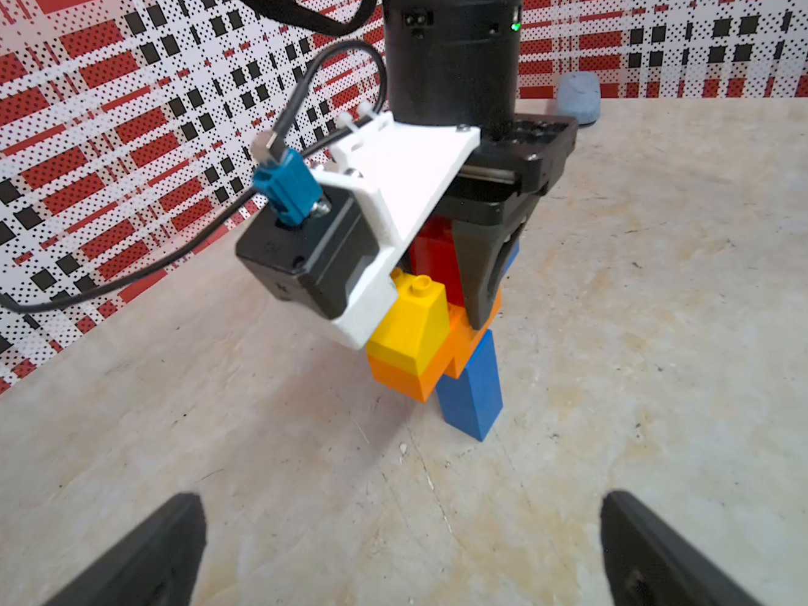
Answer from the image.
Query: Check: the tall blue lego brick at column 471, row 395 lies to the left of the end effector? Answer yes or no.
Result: No.
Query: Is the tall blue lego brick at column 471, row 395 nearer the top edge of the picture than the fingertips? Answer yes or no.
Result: Yes.
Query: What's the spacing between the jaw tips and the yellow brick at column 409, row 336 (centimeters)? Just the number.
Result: 9.4
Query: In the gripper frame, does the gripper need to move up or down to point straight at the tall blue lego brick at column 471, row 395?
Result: down
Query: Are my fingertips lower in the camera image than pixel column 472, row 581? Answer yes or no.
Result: No.
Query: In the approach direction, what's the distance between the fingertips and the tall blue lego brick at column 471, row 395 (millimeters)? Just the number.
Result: 140
